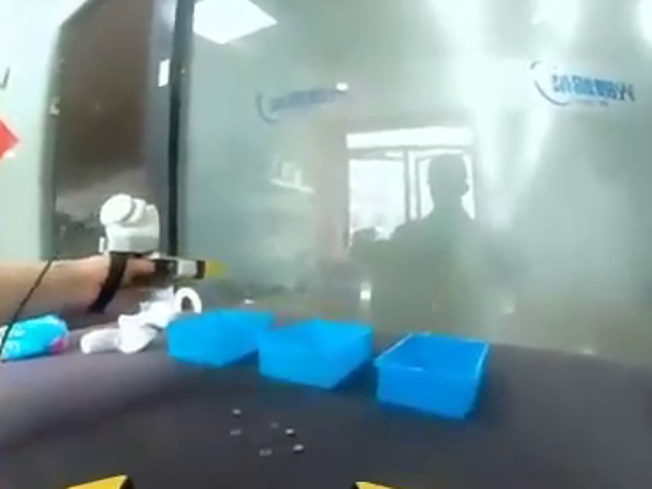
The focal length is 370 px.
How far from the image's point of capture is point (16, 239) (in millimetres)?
1283

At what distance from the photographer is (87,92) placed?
1.332 m

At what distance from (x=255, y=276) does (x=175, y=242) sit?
27.8cm

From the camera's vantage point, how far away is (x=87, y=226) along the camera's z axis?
4.514 feet

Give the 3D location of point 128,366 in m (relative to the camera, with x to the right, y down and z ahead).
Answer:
(-0.286, 0.174, 0.471)

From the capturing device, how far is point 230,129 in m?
0.939

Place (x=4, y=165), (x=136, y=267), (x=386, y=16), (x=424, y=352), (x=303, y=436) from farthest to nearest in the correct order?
(x=4, y=165) > (x=386, y=16) > (x=424, y=352) > (x=136, y=267) > (x=303, y=436)

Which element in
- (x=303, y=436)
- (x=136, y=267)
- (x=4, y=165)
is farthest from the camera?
(x=4, y=165)

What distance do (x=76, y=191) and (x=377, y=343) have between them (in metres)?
1.443

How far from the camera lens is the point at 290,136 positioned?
34.01 inches

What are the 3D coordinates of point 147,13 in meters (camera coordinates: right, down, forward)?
(-0.624, -0.956, 1.158)

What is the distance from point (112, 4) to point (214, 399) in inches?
69.90

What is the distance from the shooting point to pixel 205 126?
97.6 cm

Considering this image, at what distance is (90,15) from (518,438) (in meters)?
2.132

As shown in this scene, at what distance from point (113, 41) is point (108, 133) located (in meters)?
0.439

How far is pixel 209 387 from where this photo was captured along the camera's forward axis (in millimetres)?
422

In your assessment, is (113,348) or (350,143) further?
(350,143)

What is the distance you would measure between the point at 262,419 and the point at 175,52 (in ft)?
3.536

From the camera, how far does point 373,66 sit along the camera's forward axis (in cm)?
77.1

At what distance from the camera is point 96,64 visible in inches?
51.17

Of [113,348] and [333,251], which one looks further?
[333,251]

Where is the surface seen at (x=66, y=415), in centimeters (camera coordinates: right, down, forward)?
(-27.2, 17.6, 29.7)

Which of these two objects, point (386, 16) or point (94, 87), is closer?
point (386, 16)
